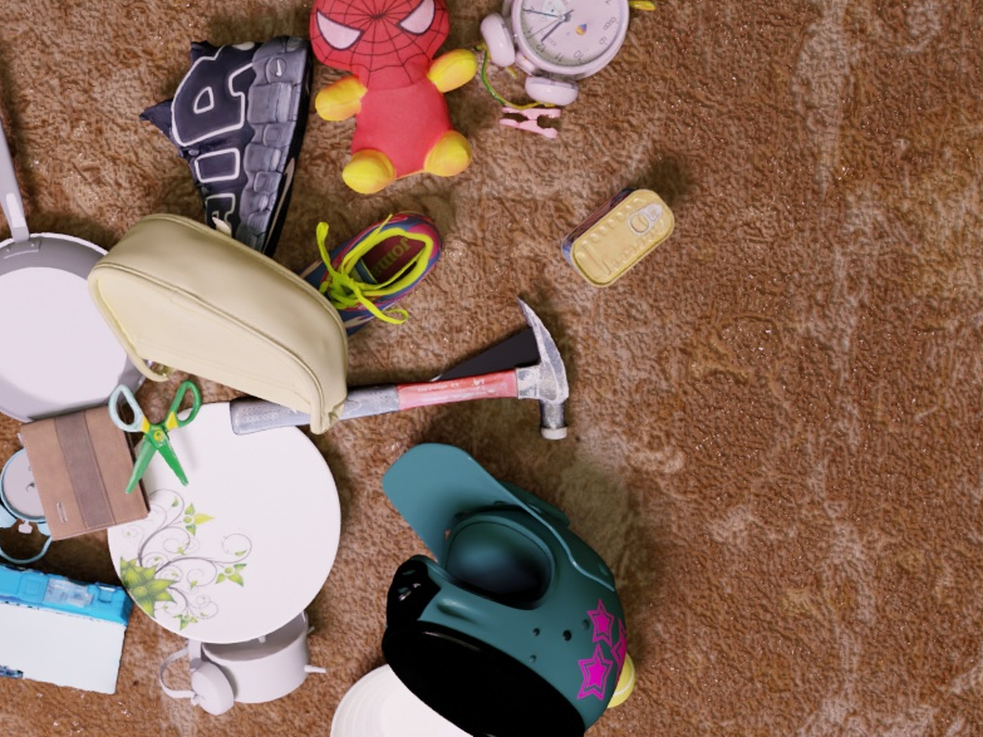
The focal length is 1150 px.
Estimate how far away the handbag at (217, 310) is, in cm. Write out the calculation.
Opposite edges: (89, 272), (347, 358)
Real span ≈ 24.4 cm
Span in the image = √((347 − 89)² + (358 − 272)²) = 272 px
Depth = focal length × real span ÷ span in the image = 1150 × 24.4 ÷ 272 = 103.2 cm
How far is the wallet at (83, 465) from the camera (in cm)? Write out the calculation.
Opposite edges: (66, 414), (100, 530)
Real span ≈ 11.7 cm
Span in the image = √((100 − 66)² + (530 − 414)²) = 121 px
Depth = focal length × real span ÷ span in the image = 1150 × 11.7 ÷ 121 = 111.2 cm
